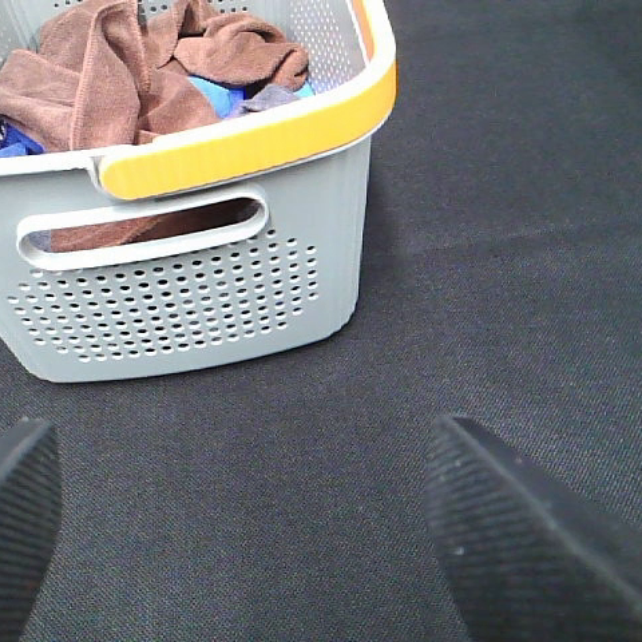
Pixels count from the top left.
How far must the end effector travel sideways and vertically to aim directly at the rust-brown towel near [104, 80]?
left 8.2cm, up 4.8cm
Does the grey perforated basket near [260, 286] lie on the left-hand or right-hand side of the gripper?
right
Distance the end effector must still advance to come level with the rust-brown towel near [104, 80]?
34.3cm
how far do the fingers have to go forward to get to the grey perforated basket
24.9cm
